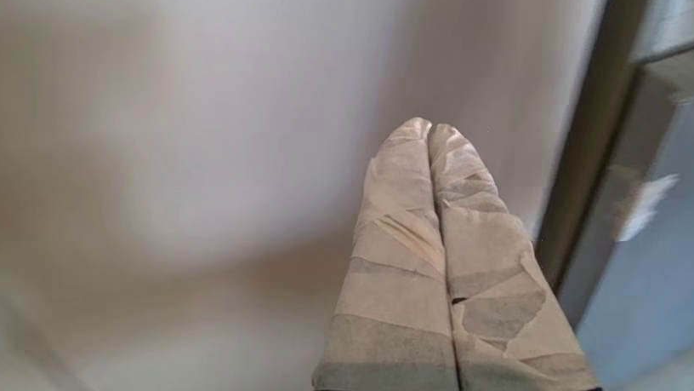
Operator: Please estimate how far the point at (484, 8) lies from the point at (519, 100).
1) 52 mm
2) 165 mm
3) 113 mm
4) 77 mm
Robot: 3
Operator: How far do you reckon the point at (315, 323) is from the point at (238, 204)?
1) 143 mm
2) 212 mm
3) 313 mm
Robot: 2
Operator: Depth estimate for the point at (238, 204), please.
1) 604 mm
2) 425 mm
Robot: 2
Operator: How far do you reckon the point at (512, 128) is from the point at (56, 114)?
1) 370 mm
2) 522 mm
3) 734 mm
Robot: 1
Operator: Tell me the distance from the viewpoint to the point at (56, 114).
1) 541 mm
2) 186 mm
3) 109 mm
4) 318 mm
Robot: 4
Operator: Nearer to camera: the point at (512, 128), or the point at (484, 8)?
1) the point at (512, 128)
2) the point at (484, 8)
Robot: 2
